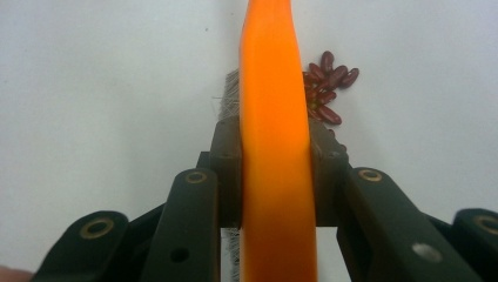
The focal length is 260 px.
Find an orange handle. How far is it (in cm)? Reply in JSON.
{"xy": [277, 232], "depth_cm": 7.6}
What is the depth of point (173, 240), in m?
0.052
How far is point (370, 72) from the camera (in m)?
0.152
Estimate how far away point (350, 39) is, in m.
0.158
